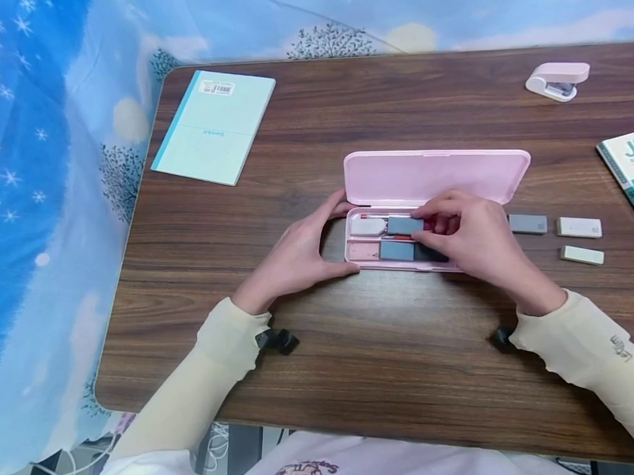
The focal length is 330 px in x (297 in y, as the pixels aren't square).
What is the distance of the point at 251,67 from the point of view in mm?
556

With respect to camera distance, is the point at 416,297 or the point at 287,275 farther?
the point at 416,297

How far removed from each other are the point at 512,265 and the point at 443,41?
0.402m

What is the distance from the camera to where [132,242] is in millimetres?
494

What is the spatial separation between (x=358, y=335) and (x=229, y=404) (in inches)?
7.47

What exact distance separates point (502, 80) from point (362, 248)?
0.349 metres

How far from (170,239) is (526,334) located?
0.464 metres

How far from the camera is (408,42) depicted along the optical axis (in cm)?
50.5

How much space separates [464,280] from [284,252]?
0.233 metres

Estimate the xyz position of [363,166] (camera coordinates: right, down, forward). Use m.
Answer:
(0.055, -0.093, 0.390)

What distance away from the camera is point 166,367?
1.447 ft

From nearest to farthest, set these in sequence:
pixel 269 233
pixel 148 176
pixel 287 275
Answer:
pixel 287 275 < pixel 269 233 < pixel 148 176

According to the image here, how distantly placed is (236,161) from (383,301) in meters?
0.309

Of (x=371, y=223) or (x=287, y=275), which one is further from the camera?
(x=371, y=223)

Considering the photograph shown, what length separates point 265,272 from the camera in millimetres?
367

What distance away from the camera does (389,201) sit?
429mm

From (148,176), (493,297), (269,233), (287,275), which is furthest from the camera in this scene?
(148,176)

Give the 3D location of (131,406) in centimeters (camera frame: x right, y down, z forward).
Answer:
(-24.2, 24.5, 43.3)

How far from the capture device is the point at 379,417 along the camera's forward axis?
387 millimetres

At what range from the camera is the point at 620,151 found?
42.0 centimetres

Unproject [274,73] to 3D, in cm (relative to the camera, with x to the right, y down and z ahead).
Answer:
(-7.0, -30.1, 54.7)

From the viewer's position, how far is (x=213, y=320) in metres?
0.358

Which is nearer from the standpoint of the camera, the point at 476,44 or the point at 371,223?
the point at 371,223
